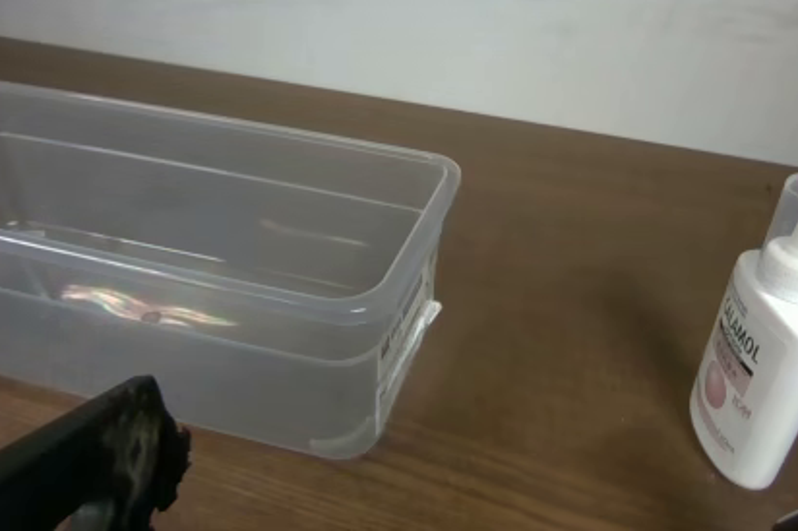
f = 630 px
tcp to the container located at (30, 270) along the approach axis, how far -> Looking down the gripper's axis, the fingertips are behind the container located at (30, 270) by 0.147 metres.
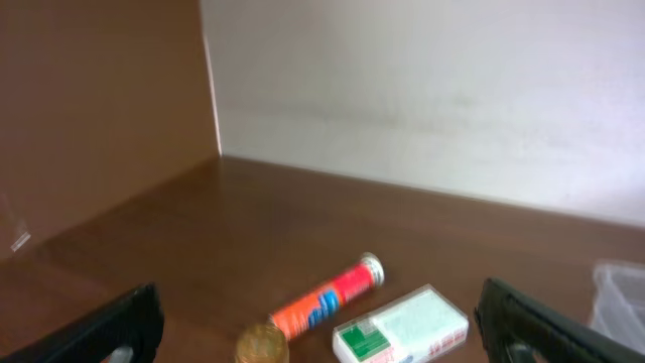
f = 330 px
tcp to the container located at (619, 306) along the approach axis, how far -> Looking down the gripper's axis, the fingertips are behind the container located at (619, 306) by 0.098 metres.
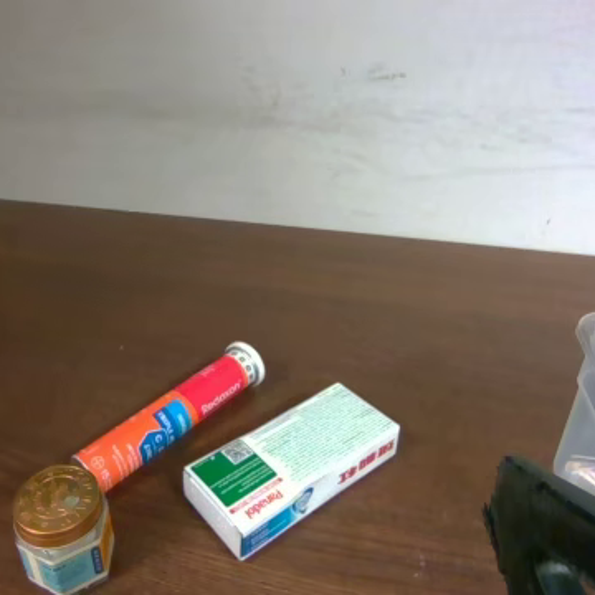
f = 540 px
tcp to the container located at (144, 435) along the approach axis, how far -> Looking down the gripper's axis, the fingertips are behind the container located at (144, 435) by 0.174 metres.
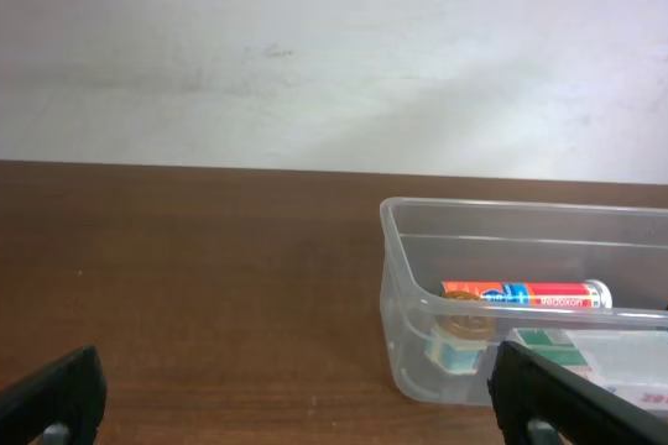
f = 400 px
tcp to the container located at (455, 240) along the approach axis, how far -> Looking down the gripper's axis, the fingertips are behind the container located at (455, 240) by 0.237 metres.
